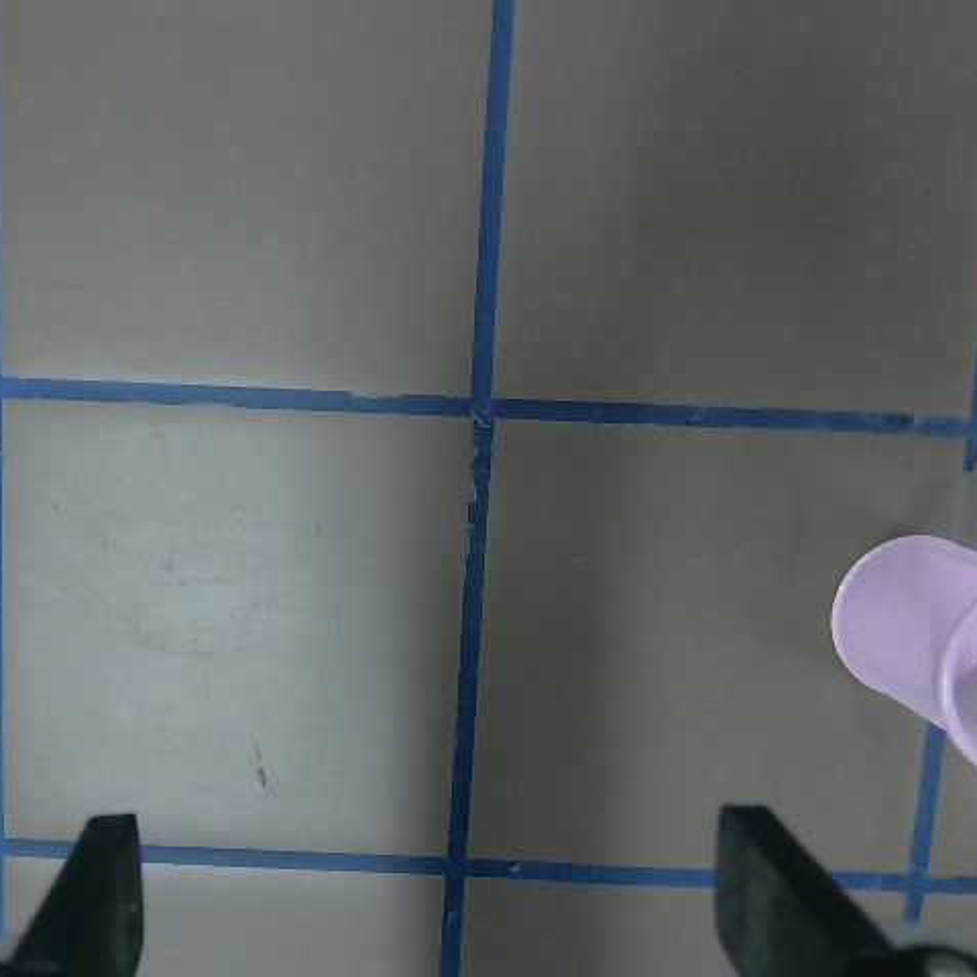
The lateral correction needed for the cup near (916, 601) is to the right.
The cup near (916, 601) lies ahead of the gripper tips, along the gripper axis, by 24.7 cm.
